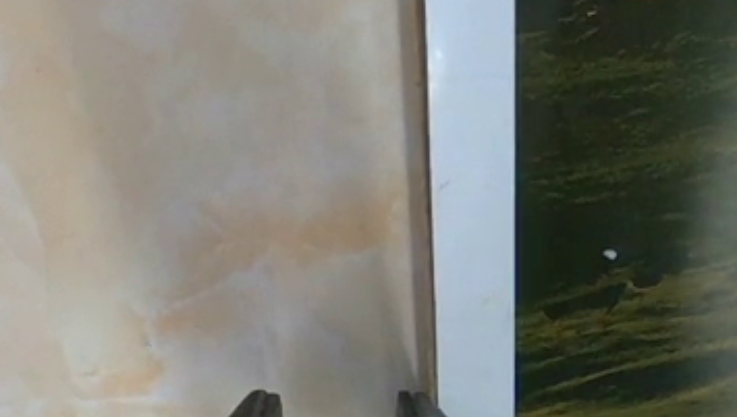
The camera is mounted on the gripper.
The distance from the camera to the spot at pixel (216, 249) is 6 inches.
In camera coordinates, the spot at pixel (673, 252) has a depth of 5 inches.
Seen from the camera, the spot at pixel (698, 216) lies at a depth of 5 inches.
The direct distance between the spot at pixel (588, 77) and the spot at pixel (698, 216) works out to 1 inch.
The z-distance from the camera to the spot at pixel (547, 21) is 5 inches.
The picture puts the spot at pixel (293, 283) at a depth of 6 inches.
